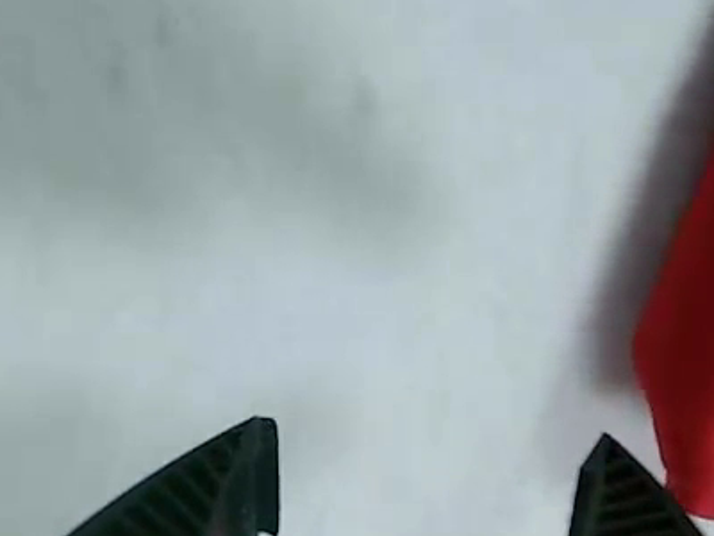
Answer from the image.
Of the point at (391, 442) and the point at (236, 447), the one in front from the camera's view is the point at (236, 447).
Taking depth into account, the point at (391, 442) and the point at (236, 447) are 0.058 m apart.
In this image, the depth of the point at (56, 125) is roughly 0.153 m.
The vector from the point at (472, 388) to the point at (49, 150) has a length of 0.098 m.
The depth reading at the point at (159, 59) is 0.152 m.
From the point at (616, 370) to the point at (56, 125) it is 0.123 m.
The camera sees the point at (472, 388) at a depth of 0.171 m.
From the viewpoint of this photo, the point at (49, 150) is 0.154 m away.
